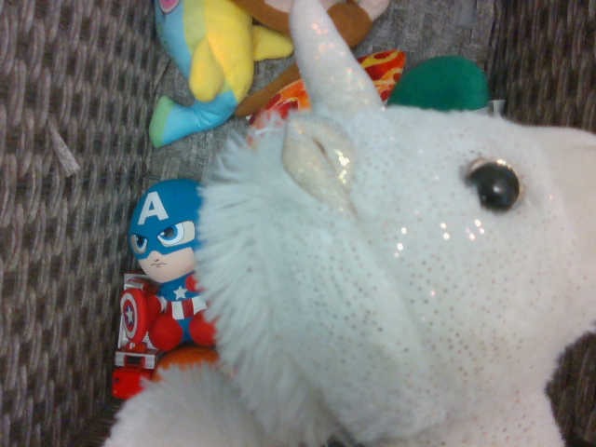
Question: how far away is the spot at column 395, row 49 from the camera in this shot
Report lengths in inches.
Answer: About 23.4 in from the camera.

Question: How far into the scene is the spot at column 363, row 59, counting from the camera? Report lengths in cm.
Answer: 58.7 cm.

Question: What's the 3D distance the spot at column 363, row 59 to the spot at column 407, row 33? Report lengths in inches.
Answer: My estimate is 2.6 in.

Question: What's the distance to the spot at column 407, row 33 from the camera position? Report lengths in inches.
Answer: Looks like 24.1 in.

